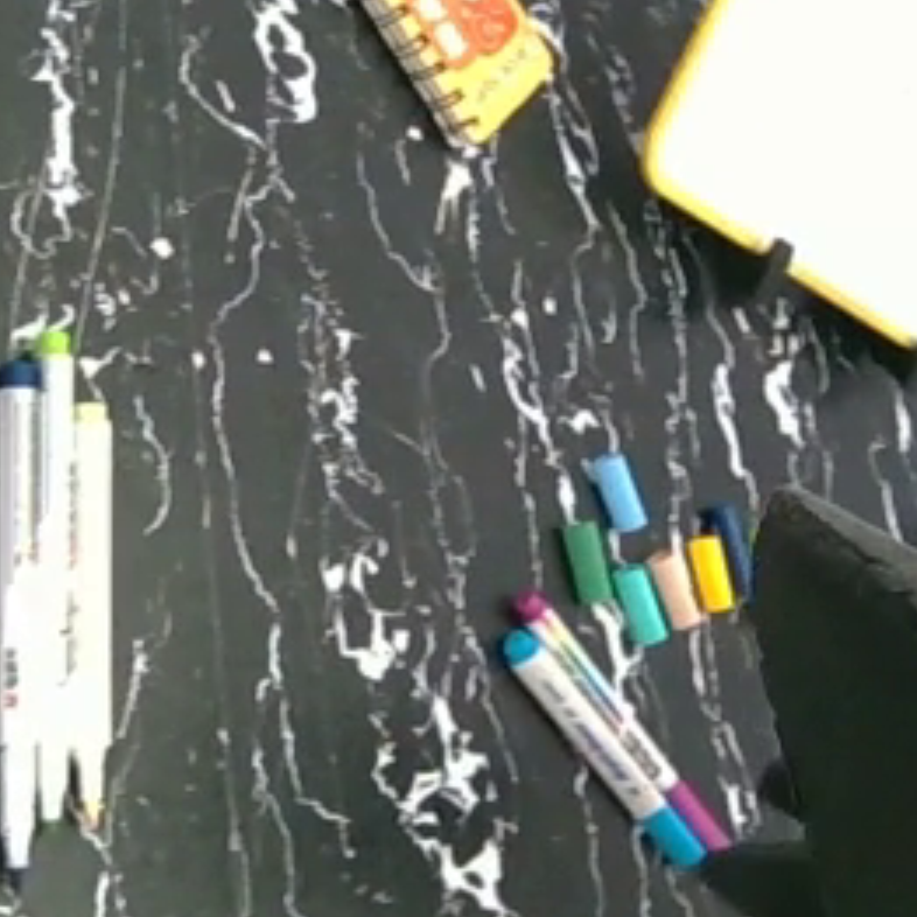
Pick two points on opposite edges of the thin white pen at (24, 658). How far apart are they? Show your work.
True size ≈ 12.7 cm
Edge pixels: (18, 362), (28, 855)
Apparent size = √((28 − 18)² + (855 − 362)²) = 493 px
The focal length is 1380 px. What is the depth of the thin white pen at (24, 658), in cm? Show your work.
Distance = focal length × true size / apparent size = 1380 × 12.7 / 493 = 35.5 cm
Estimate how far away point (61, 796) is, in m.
0.349
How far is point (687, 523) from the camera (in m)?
0.581
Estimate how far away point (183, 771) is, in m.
0.384
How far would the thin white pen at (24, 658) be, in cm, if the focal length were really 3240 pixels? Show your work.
Distance = focal length × true size / apparent size = 3240 × 12.7 / 493 = 83.5 cm
